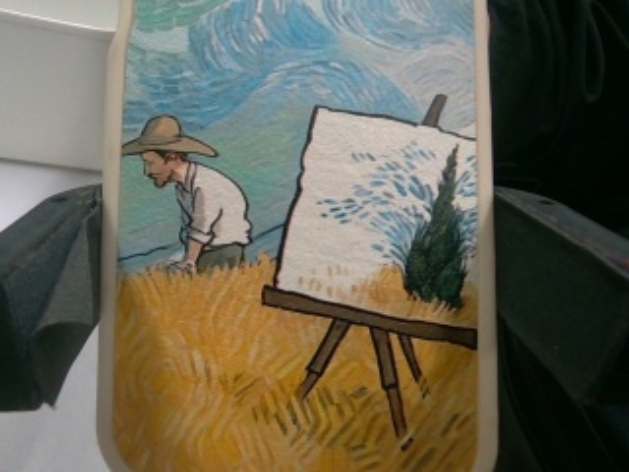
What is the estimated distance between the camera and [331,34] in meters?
0.095

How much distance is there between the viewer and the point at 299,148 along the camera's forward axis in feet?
0.297

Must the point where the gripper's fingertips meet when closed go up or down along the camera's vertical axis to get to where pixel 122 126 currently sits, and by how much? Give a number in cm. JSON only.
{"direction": "up", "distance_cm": 1.9}

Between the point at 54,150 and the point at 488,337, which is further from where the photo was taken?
the point at 54,150

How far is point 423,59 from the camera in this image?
0.096 m

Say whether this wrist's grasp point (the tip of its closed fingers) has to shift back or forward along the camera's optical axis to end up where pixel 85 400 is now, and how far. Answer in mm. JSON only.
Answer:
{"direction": "forward", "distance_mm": 52}

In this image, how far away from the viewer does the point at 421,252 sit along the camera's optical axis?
0.090 metres

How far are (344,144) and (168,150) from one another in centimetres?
3.7

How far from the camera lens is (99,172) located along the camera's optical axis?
0.901ft

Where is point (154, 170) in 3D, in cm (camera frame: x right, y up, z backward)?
(-3.4, 1.4, -8.7)

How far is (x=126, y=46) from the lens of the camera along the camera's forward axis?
9.0 centimetres

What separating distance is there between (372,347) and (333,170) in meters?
0.037

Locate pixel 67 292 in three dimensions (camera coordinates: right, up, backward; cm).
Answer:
(-4.5, -1.0, -7.4)

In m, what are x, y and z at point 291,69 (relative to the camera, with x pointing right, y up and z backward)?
(-0.005, 0.036, -0.093)

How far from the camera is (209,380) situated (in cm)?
8.2

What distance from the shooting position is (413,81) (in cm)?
9.5

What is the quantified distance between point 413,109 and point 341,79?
17mm

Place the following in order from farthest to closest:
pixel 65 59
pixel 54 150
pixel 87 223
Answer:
pixel 54 150 → pixel 65 59 → pixel 87 223

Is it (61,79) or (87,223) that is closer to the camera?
(87,223)

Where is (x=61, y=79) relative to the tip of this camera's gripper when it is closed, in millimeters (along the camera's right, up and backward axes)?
(-137, 84, -120)

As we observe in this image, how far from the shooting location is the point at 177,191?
0.087m

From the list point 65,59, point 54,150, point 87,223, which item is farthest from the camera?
point 54,150

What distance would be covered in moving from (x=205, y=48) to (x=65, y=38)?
0.176m

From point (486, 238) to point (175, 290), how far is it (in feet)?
0.211

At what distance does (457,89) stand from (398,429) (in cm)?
7.2

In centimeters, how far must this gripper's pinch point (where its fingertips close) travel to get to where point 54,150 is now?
22.3
